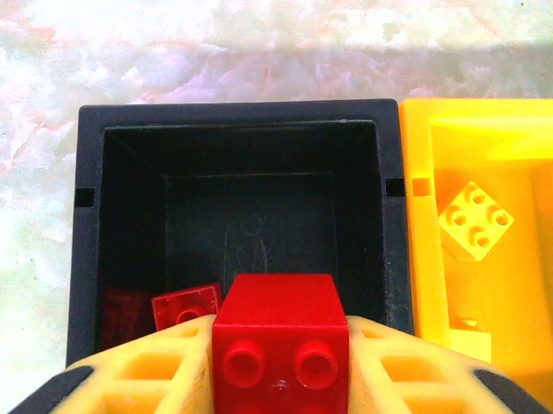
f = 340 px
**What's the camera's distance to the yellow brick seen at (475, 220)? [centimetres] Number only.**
18.0

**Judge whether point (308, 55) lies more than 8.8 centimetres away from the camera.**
yes

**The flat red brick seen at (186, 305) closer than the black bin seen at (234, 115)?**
no

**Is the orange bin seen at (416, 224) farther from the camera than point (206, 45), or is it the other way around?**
point (206, 45)

